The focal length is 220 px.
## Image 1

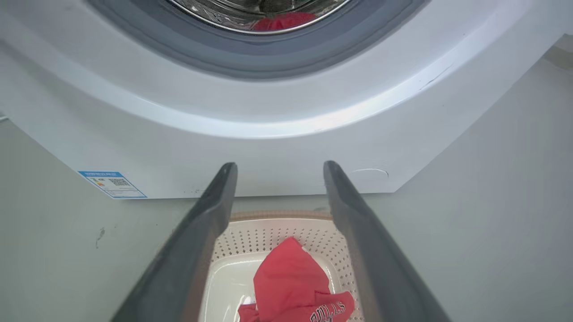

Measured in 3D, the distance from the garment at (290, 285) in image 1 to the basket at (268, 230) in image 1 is 8.7 centimetres.
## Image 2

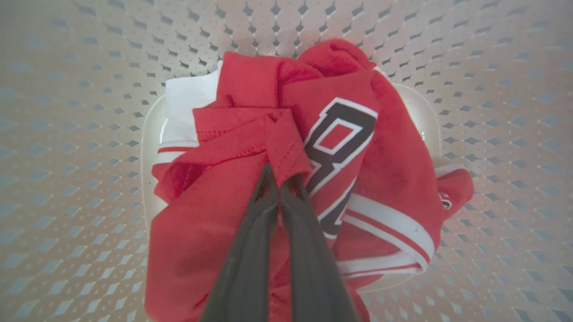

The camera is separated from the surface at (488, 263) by 14.8 centimetres.
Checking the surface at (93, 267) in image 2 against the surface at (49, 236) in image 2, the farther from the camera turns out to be the surface at (93, 267) in image 2.
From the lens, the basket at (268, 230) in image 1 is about 35.1 centimetres away.
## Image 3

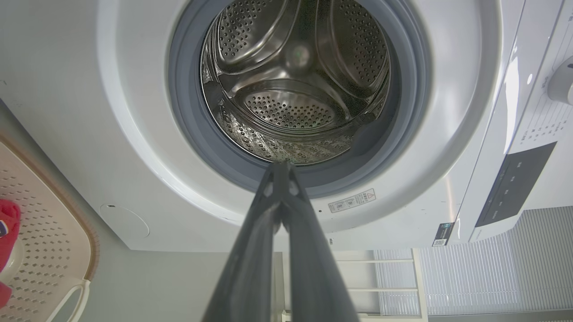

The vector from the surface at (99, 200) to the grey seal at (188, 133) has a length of 27.3 centimetres.
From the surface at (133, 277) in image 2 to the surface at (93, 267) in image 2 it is 3.4 centimetres.
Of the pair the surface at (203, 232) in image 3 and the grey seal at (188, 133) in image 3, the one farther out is the surface at (203, 232) in image 3.
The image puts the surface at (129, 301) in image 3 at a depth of 53.3 centimetres.
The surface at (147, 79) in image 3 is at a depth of 30.0 centimetres.
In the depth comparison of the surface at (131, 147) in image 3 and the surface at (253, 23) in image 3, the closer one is the surface at (131, 147) in image 3.
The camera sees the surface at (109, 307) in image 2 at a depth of 14.5 centimetres.
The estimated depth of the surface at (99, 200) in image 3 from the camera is 43.2 centimetres.
